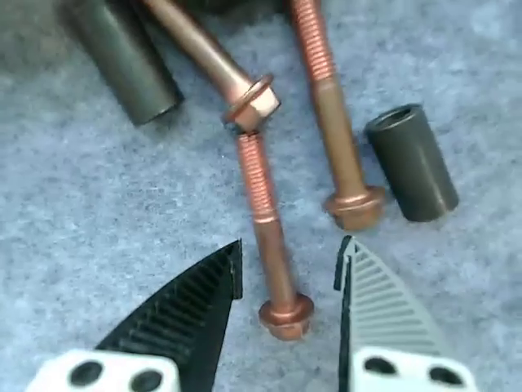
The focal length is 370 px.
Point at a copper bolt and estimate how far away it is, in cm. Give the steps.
Position in the image: (285, 314)
Opposite edges: (268, 164), (289, 339)
Apparent span = sqrt((289 - 268)**2 + (339 - 164)**2) = 176 px
Actual span ~ 6.1 cm
Depth = focal length * actual span / apparent span = 370 * 6.1 / 176 = 12.8 cm
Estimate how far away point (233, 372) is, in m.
0.15
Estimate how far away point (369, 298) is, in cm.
9.6
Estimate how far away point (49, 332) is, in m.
0.15
